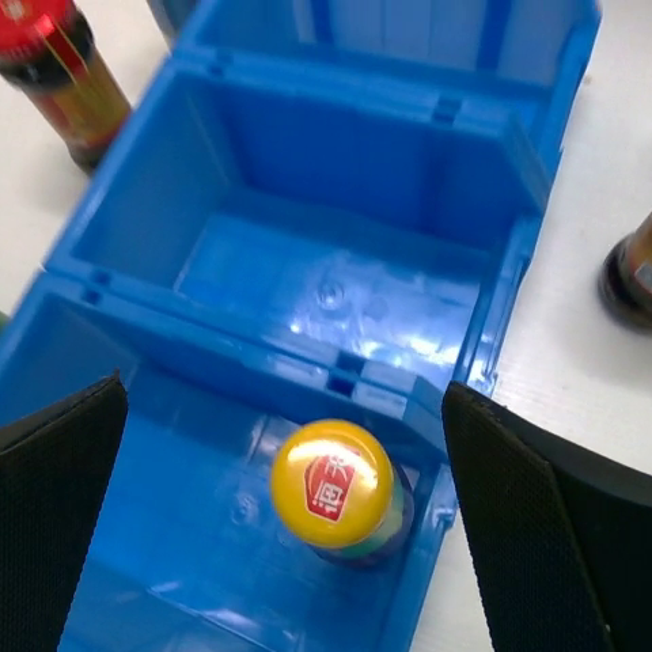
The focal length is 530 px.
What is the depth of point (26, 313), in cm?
26.8
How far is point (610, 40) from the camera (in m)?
0.41
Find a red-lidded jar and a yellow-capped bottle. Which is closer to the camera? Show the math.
Red-lidded jar: pixel (37, 41), depth ≈ 31.1 cm
Yellow-capped bottle: pixel (341, 496), depth ≈ 13.8 cm
Depths: 13.8 < 31.1
Answer: yellow-capped bottle
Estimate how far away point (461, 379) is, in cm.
29.2
